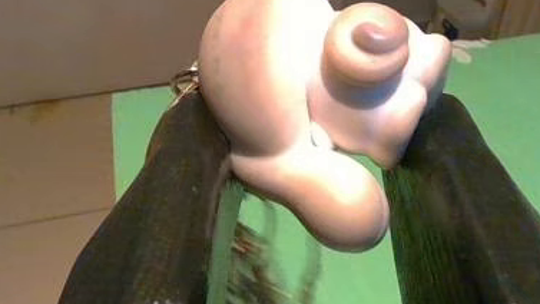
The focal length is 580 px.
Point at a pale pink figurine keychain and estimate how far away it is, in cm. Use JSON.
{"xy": [308, 83], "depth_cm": 7.8}
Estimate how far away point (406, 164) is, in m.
0.08
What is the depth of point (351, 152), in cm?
7.8
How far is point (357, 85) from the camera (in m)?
0.07
